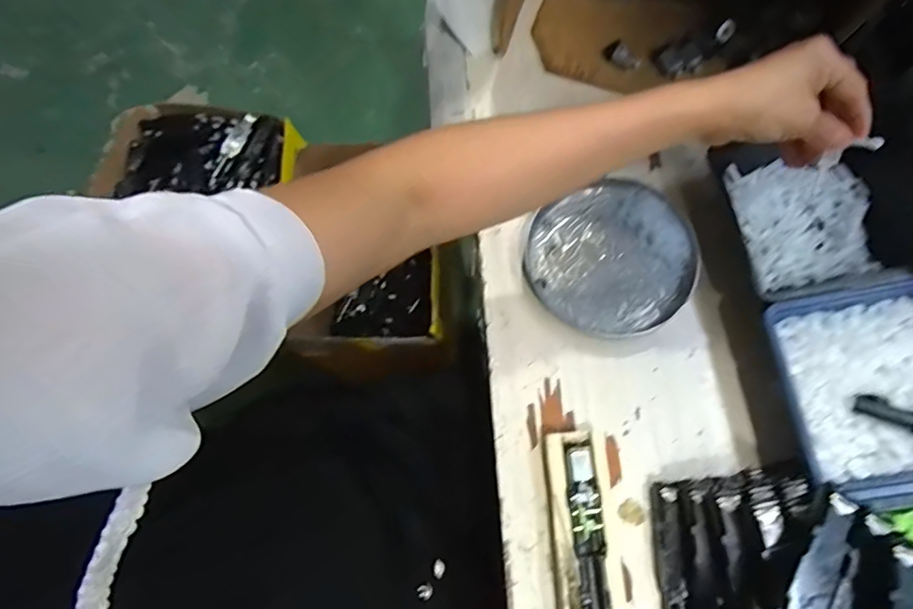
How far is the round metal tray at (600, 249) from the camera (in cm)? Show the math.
Edges: (522, 258), (700, 258)
Real size ≈ 15.6 cm
Size in pixels = 700 - 522 = 178 px
Focal length ≈ 520 px
Depth = focal length × real size / size in pixels = 520 × 15.6 / 178 = 45.6 cm
